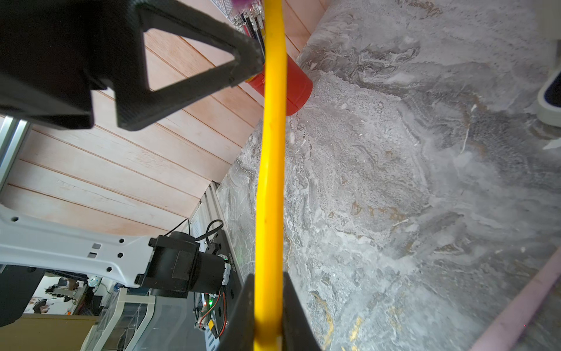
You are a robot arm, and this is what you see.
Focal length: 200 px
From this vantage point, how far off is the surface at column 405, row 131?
9.2 inches
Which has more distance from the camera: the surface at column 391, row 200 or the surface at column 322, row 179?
the surface at column 322, row 179
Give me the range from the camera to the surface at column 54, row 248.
8.9 inches
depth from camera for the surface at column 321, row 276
9.5 inches
